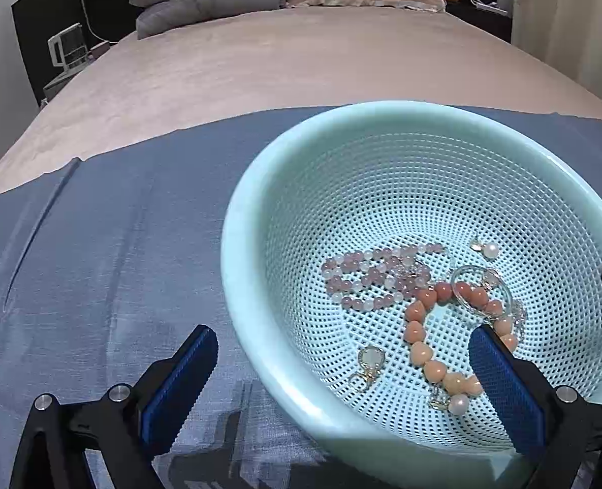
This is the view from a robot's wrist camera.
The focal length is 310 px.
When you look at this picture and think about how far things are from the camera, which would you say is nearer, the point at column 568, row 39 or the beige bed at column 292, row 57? The nearer one is the beige bed at column 292, row 57.
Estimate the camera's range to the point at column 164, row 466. I'd estimate 12.4 centimetres.
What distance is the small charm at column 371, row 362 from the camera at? Looks like 15.6 centimetres.
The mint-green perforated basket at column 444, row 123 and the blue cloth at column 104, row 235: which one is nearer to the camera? The mint-green perforated basket is closer to the camera.
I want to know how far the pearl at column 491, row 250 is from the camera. Somewhere near 18.8 centimetres.
